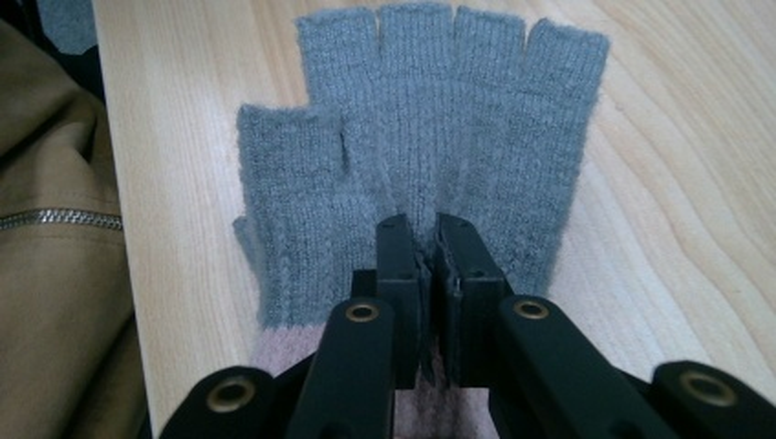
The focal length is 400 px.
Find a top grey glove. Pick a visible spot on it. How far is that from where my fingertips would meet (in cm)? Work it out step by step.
Where the fingertips would meet: pixel (418, 242), depth: about 11.2 cm
Top grey glove: pixel (431, 138), depth: about 9.6 cm
Ahead = object depth - fingertip depth = 9.6 - 11.2 = -1.6 cm
Right of the fingertips: about 0.2 cm
Down from the fingertips: about -2.6 cm
Distance = sqrt(ahead^2 + right^2 + down^2) = sqrt((-1.6)^2 + 0.2^2 + (-2.6)^2) = 3.1 cm
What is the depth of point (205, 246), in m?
0.173
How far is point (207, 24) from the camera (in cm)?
20.7
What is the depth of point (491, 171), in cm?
9.5
